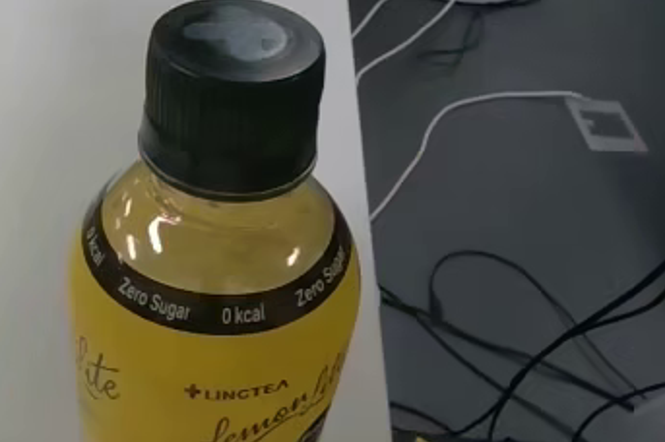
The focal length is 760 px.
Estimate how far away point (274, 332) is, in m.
0.14
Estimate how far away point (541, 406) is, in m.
1.25
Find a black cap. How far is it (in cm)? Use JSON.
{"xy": [221, 95], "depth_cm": 11.8}
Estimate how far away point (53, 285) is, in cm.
36.2
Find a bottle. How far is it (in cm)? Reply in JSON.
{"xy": [216, 307], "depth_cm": 13.8}
